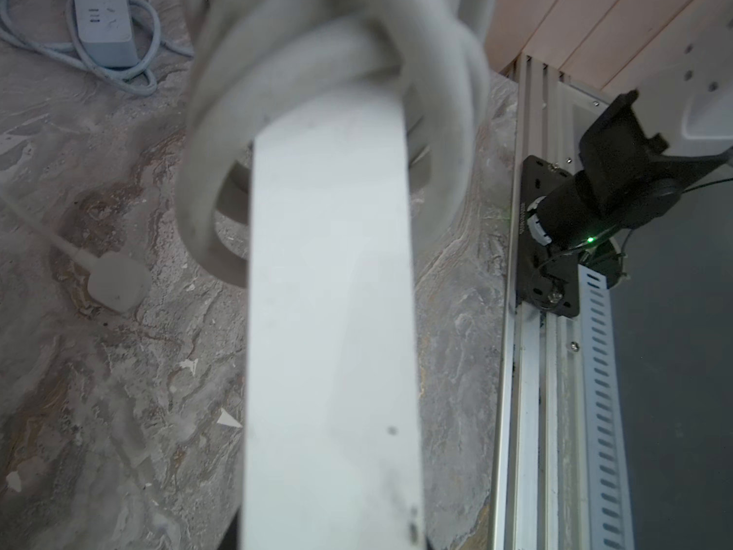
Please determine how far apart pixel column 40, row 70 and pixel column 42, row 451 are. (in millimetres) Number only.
318
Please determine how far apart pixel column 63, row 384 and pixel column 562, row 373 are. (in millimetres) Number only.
430
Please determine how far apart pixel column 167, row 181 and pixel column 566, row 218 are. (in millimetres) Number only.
396
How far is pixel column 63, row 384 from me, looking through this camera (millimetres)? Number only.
198
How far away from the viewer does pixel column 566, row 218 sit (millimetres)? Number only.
373
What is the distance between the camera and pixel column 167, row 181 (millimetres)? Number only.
279
